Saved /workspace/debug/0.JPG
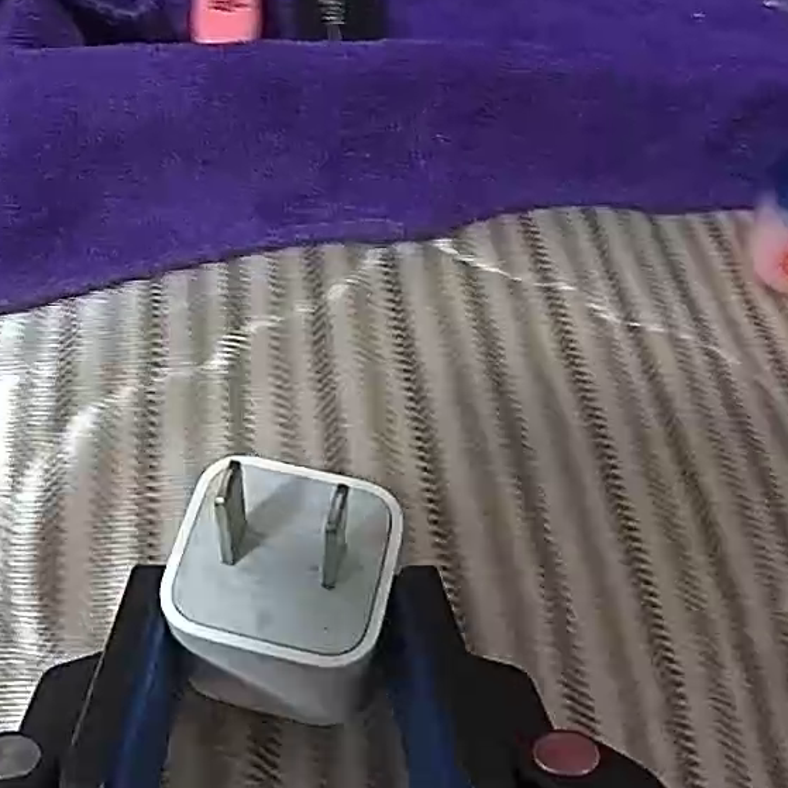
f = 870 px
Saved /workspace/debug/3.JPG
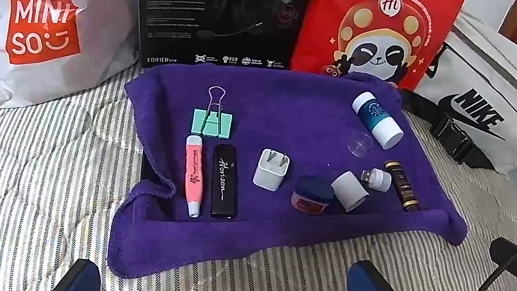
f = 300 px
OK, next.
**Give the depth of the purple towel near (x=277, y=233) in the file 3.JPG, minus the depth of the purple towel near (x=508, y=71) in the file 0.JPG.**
82 millimeters.

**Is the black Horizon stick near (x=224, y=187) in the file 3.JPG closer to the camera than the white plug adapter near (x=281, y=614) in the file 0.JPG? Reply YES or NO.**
NO.

